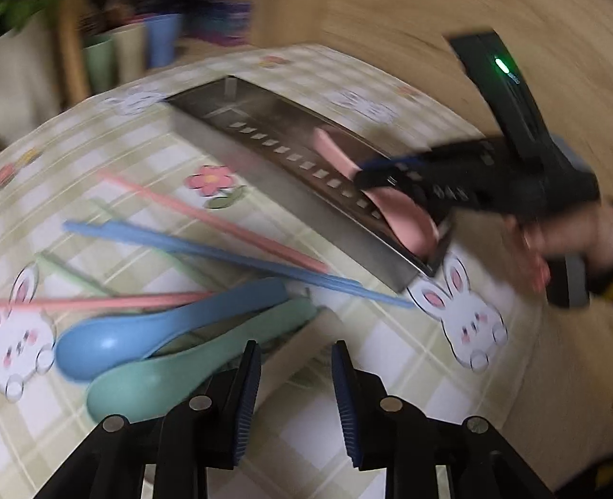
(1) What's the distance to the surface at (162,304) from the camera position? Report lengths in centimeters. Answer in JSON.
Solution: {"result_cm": 16.5}
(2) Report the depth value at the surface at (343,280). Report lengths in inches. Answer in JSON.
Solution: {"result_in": 8.0}
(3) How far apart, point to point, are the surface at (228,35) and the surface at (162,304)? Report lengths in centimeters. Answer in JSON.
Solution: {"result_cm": 62.4}
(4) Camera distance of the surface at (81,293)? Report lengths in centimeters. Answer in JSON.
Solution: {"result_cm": 15.6}
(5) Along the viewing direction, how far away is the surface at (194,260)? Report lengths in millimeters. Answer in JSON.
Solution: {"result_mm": 190}
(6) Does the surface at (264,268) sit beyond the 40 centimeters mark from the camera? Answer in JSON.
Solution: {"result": false}
